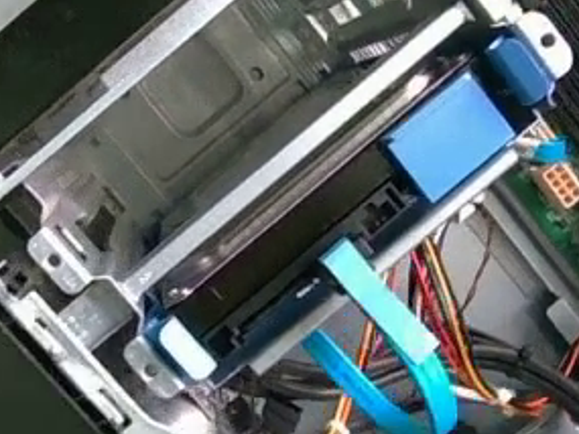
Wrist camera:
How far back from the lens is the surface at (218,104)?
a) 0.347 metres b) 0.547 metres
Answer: a
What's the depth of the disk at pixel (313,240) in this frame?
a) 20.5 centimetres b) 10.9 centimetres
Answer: a
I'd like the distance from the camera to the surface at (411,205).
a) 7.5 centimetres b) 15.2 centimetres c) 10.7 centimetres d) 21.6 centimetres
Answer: d
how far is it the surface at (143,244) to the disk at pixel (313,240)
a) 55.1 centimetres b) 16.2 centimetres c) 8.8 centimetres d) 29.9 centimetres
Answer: c
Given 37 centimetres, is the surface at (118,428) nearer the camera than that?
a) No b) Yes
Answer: b
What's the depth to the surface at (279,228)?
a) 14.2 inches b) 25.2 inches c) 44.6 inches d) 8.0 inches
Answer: d
